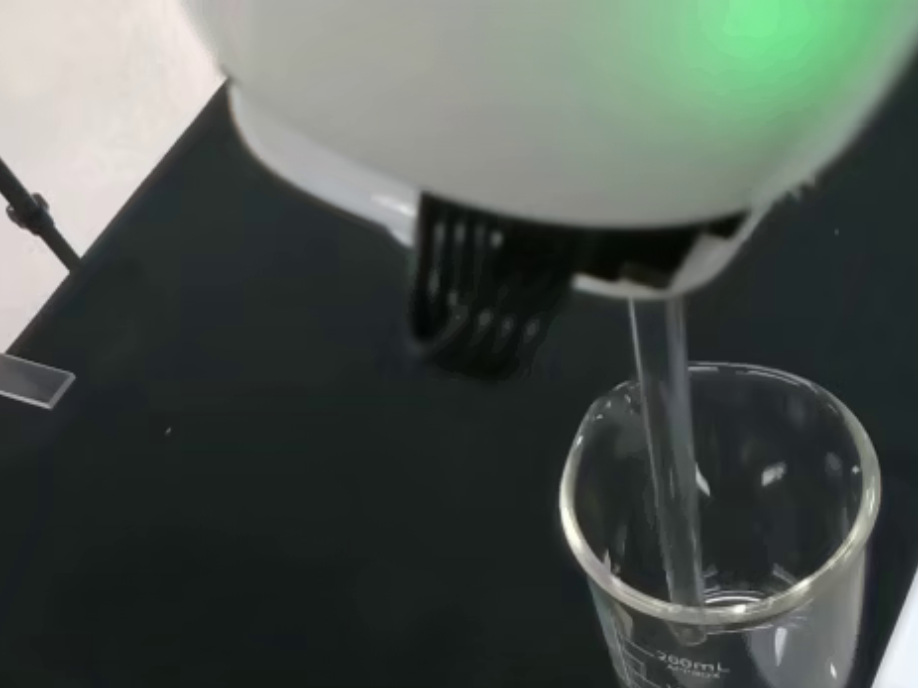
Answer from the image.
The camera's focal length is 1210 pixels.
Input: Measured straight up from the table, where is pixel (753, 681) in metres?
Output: 0.059
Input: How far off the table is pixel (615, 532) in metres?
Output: 0.064
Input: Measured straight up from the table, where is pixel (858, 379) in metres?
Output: 0.000
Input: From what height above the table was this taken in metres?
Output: 0.316
